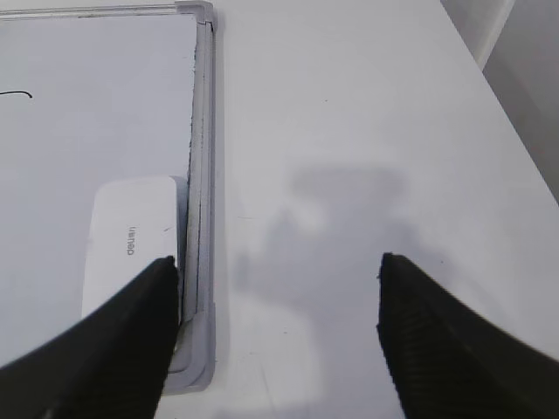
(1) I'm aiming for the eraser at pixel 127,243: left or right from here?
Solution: From what I can see, left.
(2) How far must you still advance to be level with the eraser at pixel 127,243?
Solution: That'd be 15.5 centimetres.
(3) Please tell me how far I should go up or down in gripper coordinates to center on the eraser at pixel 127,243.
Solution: Shift 7.9 centimetres down.
